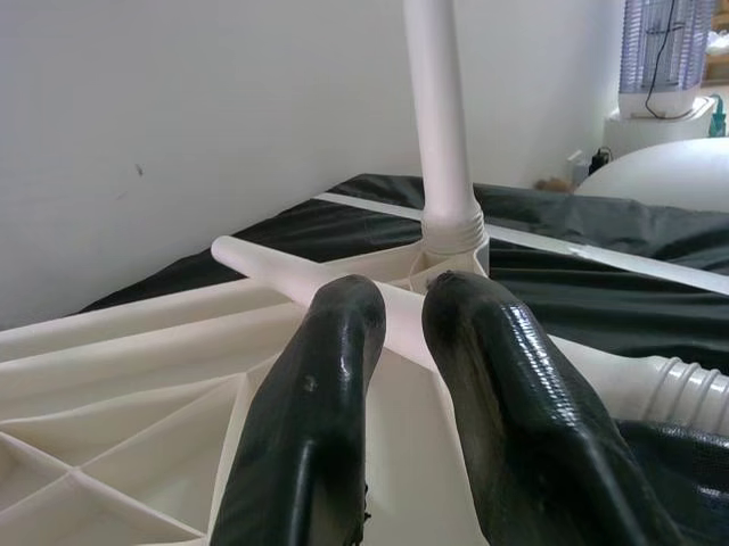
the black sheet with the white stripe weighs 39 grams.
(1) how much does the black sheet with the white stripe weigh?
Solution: 39 grams
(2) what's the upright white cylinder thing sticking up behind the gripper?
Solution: it looks like a white plastic leg with a ridged base.
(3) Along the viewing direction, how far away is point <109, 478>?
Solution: 24.1 centimetres
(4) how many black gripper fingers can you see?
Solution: there are two black gripper fingers.
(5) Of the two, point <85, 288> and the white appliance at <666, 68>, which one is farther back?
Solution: the white appliance at <666, 68>
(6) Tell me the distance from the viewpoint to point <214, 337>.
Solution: 34.4 centimetres
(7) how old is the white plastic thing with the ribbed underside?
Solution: i can't tell its age from the photo.
